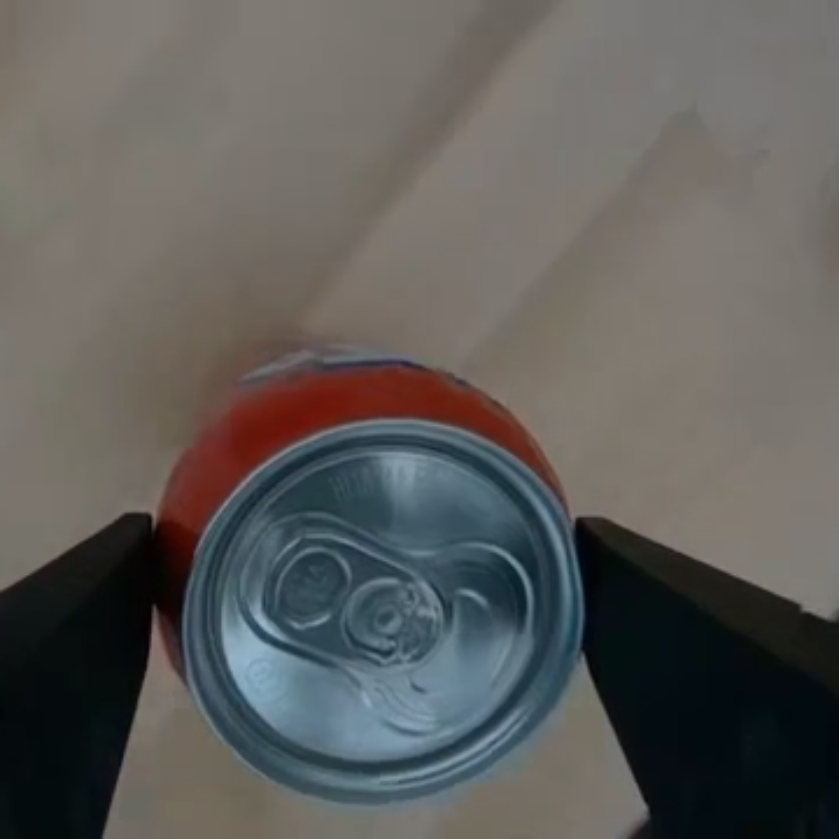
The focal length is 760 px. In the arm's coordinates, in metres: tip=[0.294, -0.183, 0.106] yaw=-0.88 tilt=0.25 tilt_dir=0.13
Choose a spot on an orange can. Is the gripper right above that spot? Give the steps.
Orange can: pixel (364, 595)
Spot straight below the gripper: (379, 558)
Gap right in the image ≈ -0.004 m
Gap up in the image ≈ -0.002 m
Image right, in the arm's axes = (cos(yaw), sin(yaw)) = (cos(-0.88), sin(-0.88)) = (0.637, -0.771)
Image up, in the arm's axes = (-sin(yaw), cos(yaw)) = (0.771, 0.637)
Move = gap right · image right + gap up · image up = -0.004 · (0.637, -0.771) + (-0.002) · (0.771, 0.637) = (-0.004, 0.002) m
Goal = tip + move = (0.294, -0.183) + (-0.004, 0.002) = (0.290, -0.181) m
Length of the move = √((-0.004)² + 0.002²) = 0.004 m
Lined up (within 0.02 m)? 0.004 < 0.02, so yes
